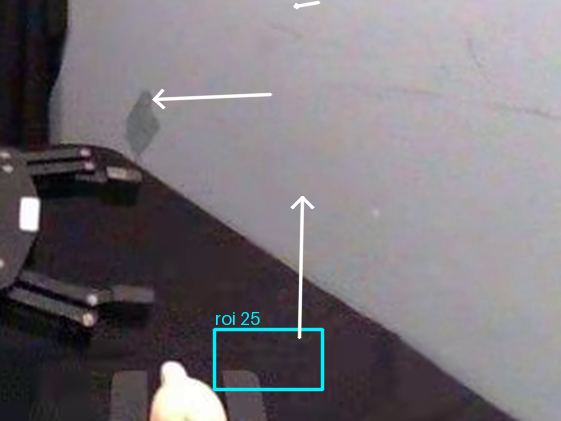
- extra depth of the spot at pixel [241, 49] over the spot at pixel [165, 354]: 171 mm
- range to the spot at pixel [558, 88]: 449 mm
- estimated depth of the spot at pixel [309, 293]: 601 mm
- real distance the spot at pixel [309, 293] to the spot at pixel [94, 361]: 190 mm
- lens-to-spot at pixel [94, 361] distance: 473 mm
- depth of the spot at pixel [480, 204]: 500 mm
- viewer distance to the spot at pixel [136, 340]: 502 mm
